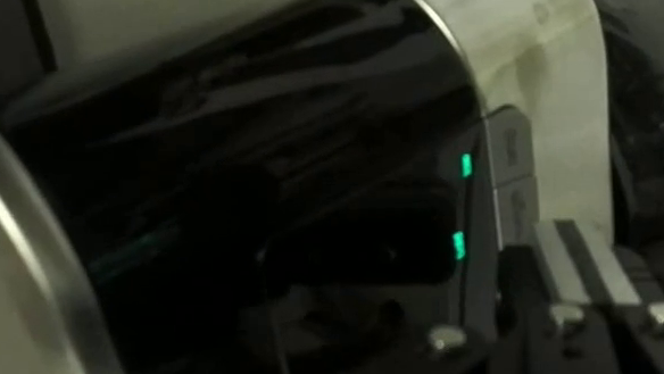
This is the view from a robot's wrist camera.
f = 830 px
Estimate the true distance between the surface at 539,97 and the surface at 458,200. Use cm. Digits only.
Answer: 3.0
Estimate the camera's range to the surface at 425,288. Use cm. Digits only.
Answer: 16.8
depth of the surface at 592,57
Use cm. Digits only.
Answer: 18.5
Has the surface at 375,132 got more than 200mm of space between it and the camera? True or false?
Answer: False.
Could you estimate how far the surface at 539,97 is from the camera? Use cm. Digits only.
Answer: 17.5
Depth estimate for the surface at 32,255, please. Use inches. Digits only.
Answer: 4.8
